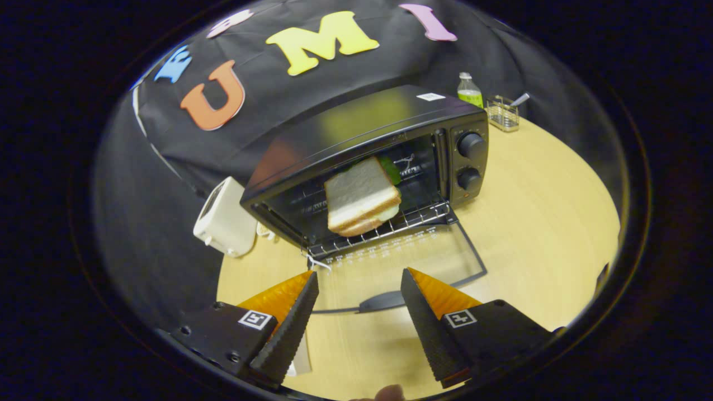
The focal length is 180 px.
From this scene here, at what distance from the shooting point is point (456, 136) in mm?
166

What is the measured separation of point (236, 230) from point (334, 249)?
304 mm

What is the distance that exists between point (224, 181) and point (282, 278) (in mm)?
370

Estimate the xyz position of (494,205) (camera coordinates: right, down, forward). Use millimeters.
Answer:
(252, 10, 258)

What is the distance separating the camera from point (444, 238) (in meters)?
0.266

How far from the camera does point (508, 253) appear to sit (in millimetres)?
194

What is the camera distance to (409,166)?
34.2cm

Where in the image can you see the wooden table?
(535, 222)

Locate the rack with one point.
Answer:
(384,228)

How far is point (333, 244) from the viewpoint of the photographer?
28.9 centimetres

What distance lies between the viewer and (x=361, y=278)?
0.903 ft

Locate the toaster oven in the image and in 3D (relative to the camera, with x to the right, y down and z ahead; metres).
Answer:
[367,161], at (0.018, -0.075, 0.294)

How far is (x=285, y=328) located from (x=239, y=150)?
768mm

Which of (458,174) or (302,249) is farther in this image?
(302,249)

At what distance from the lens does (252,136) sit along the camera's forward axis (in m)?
0.582

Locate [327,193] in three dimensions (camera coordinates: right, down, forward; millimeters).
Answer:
(-46, -12, 281)

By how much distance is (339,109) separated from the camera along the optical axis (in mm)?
308

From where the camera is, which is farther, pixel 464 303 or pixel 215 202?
pixel 215 202

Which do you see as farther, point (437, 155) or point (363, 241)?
point (363, 241)

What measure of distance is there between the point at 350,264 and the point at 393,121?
268mm

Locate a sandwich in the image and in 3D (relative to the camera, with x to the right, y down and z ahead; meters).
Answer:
[362, 197], at (0.008, -0.004, 0.244)

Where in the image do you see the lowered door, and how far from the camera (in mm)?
(412, 259), 266 mm
